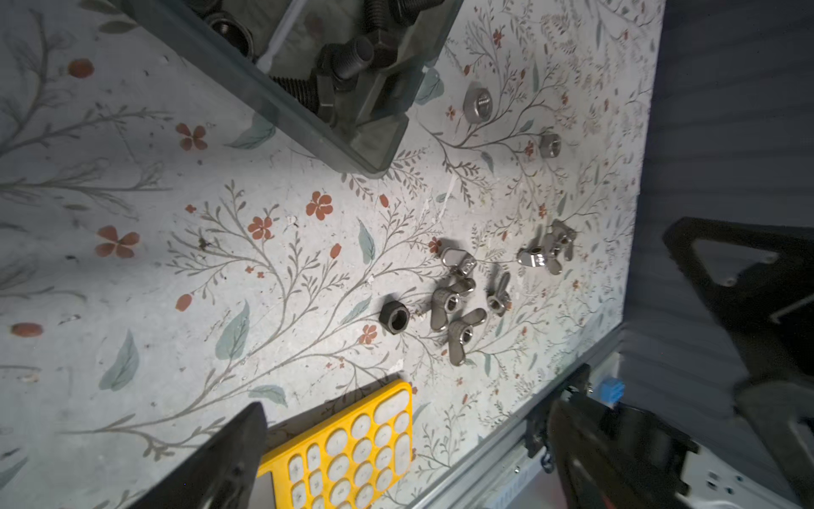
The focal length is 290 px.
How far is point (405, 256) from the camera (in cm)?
22.8
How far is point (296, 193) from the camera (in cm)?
16.9
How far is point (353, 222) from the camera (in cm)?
19.5
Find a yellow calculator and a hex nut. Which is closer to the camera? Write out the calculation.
Yellow calculator: pixel (335, 467), depth ≈ 19.7 cm
Hex nut: pixel (394, 317), depth ≈ 22.5 cm
Compare the depths: 19.7 < 22.5
Closer: yellow calculator
